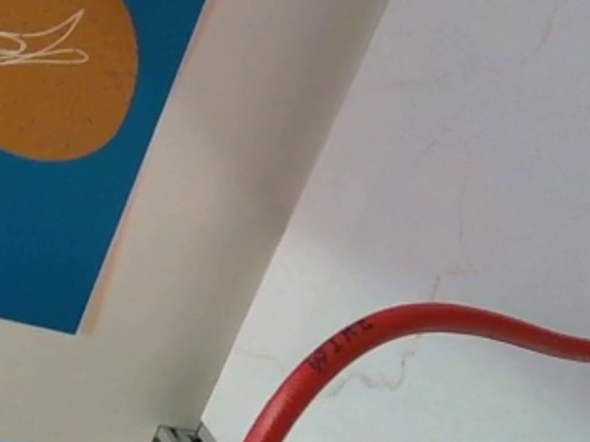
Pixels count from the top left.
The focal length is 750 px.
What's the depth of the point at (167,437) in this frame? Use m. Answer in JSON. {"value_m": 0.739}
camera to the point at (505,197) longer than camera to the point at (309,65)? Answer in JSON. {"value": false}
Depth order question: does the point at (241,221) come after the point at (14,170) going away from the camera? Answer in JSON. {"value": true}
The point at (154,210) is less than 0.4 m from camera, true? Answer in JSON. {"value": false}
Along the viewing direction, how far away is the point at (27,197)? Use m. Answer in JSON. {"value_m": 0.614}
